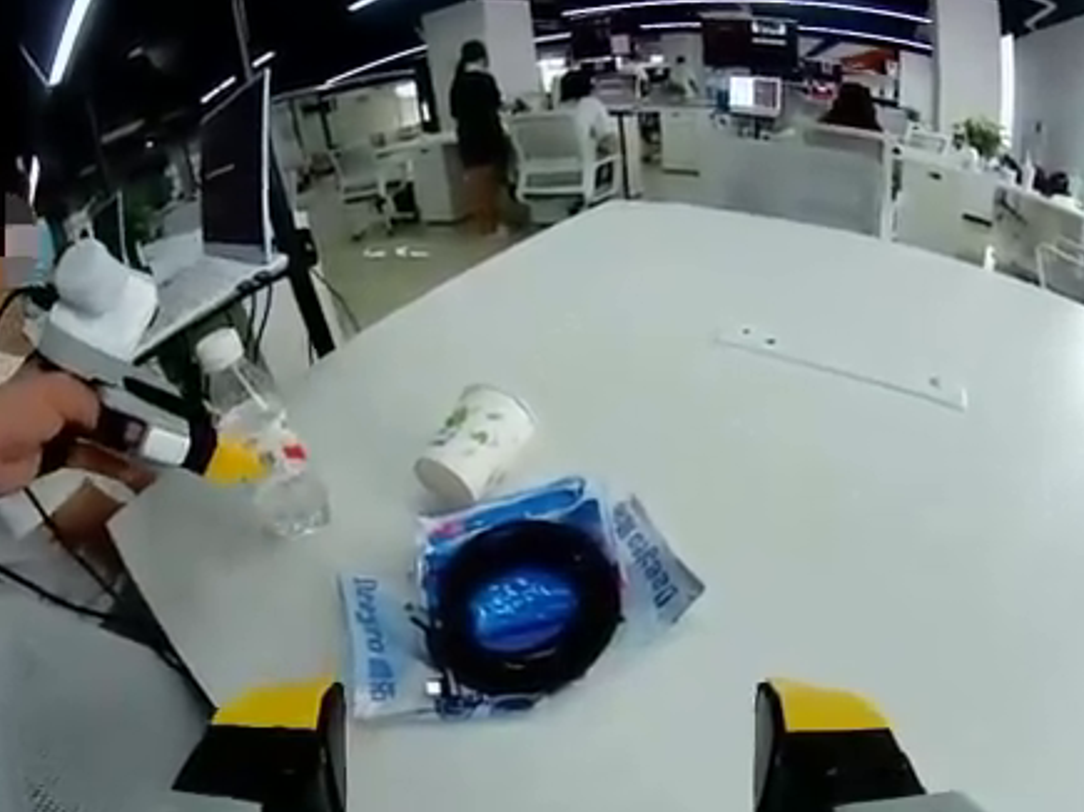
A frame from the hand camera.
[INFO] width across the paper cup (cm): 5.9
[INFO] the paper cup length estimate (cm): 9.1
